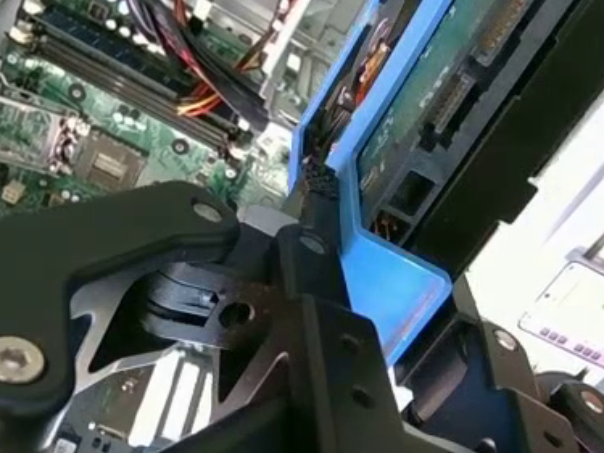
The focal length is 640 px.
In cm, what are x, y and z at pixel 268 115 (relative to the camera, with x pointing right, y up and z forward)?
(-1.9, 6.2, 36.6)

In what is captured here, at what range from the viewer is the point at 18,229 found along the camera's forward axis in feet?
0.28

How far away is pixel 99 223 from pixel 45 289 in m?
0.02

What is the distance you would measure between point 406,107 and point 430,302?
4.2 centimetres

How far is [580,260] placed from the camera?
0.49 meters

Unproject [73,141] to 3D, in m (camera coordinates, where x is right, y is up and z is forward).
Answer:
(-0.157, 0.058, 0.451)

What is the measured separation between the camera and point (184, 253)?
3.93 inches

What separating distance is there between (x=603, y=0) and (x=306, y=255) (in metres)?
0.07

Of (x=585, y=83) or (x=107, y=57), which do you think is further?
(x=107, y=57)

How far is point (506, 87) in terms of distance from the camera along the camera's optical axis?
116 millimetres

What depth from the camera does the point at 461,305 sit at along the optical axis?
13.0 cm

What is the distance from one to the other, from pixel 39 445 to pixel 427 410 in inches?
3.20

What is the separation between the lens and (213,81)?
356 mm

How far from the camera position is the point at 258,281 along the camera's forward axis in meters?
0.11

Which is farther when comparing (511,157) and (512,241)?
(512,241)

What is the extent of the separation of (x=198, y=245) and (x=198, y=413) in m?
0.42

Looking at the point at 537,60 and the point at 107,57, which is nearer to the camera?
the point at 537,60

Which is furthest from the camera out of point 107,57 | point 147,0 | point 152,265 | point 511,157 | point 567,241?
point 567,241

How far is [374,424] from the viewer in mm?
75

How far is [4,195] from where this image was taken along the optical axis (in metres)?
0.46

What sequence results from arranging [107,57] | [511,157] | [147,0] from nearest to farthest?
[511,157], [147,0], [107,57]

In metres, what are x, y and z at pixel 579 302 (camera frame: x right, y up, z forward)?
(0.223, -0.061, 0.503)

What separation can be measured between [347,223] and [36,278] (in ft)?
0.23
